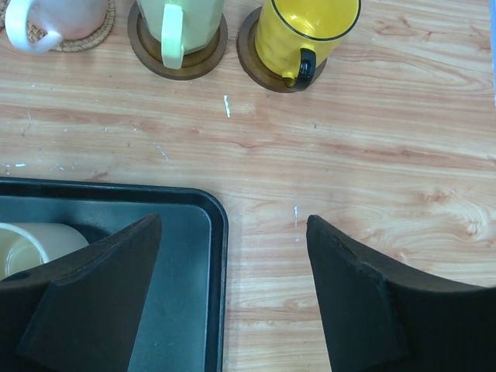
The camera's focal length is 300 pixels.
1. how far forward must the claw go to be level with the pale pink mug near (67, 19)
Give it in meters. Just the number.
0.220
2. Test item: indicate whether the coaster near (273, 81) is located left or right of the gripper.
right
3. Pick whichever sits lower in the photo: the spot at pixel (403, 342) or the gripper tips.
The spot at pixel (403, 342)
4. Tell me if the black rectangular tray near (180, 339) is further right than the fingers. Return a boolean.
False
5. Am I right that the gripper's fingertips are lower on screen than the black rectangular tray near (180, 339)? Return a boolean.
False
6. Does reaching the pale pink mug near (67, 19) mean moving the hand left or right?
left
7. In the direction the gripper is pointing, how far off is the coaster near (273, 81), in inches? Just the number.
9.2
